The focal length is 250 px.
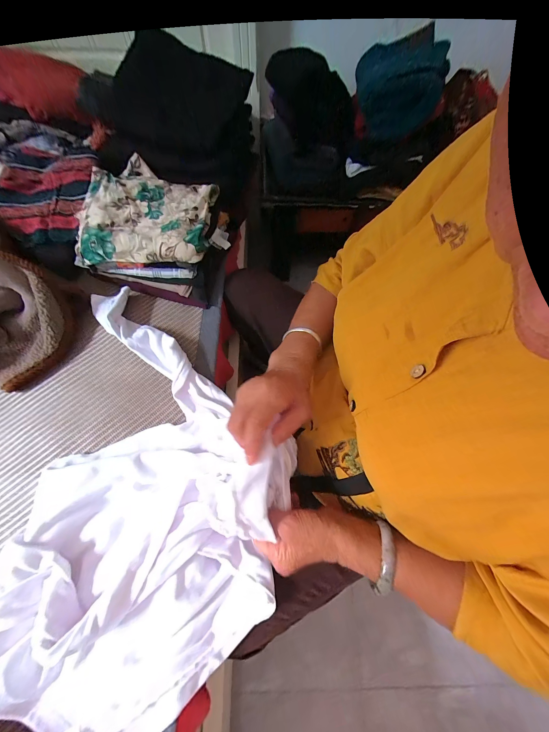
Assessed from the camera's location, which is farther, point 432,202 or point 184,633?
point 184,633

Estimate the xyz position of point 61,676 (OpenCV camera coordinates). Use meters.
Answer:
(-0.242, 0.353, 0.285)

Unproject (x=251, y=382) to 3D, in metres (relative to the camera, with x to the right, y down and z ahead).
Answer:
(-0.026, 0.018, 0.270)

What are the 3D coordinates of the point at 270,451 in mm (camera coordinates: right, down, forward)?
(-4, 86, 254)

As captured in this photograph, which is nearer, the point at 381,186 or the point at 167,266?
the point at 167,266

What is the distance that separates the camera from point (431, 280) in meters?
0.217

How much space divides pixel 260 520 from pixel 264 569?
119 millimetres

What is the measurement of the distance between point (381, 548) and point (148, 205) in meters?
0.642

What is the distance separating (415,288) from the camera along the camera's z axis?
0.228 m

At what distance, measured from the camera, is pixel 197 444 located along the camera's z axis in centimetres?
38.9

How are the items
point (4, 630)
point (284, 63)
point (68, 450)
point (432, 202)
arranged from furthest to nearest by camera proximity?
point (284, 63) → point (68, 450) → point (4, 630) → point (432, 202)

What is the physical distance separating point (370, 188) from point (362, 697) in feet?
4.164

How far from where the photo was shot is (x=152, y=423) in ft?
1.364

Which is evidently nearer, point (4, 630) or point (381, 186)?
point (4, 630)

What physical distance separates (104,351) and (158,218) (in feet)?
0.879

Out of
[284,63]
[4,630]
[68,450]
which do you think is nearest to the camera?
[4,630]

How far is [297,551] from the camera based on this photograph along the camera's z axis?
0.286 metres

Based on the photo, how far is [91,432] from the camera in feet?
1.336

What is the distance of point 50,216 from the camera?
475 millimetres

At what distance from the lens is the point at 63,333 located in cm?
44.0

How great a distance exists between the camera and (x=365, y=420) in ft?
0.813

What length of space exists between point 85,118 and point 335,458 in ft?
3.050

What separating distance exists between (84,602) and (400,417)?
428mm
